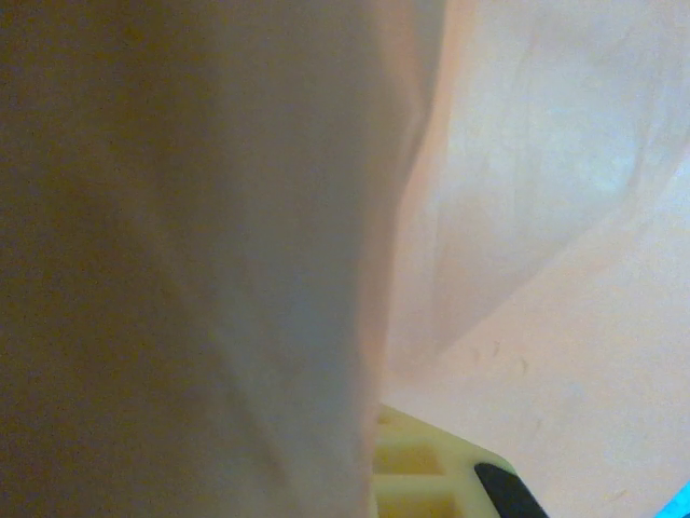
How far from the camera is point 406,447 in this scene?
2.94 inches

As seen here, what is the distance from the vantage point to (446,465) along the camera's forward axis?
65 mm

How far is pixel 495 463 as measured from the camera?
0.209 feet

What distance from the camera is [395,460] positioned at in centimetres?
7.4
